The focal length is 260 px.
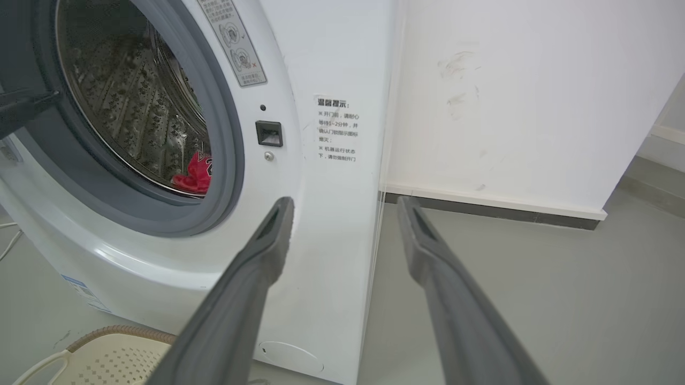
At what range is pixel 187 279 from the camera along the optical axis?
38.5 centimetres

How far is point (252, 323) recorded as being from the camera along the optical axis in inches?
2.71

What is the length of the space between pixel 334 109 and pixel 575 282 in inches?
32.12

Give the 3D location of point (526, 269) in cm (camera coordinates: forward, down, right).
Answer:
(68.7, 21.5, 49.7)

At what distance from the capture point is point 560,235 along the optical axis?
0.788m

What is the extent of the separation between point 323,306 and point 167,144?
534mm

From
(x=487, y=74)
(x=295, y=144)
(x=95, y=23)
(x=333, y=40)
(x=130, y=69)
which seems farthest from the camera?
(x=487, y=74)

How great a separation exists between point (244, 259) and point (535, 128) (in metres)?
0.841

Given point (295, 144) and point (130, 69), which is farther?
point (130, 69)

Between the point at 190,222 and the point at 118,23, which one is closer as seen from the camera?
the point at 190,222

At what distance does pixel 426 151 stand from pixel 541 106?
0.309 meters

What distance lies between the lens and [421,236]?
8.8cm

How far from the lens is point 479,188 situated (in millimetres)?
827

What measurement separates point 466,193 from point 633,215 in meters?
0.600

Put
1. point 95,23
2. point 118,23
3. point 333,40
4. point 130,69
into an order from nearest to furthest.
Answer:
point 333,40 < point 95,23 < point 118,23 < point 130,69

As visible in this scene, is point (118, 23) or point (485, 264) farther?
point (485, 264)

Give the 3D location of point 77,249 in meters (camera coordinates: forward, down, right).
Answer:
(0.407, 0.098, -0.425)

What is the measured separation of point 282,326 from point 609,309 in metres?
0.751

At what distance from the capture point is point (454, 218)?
34.12 inches

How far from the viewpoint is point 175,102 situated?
25.64 inches

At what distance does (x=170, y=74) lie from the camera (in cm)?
64.2

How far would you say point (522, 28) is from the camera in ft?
1.899

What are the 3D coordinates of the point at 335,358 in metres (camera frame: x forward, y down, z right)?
(0.405, 0.264, -0.007)
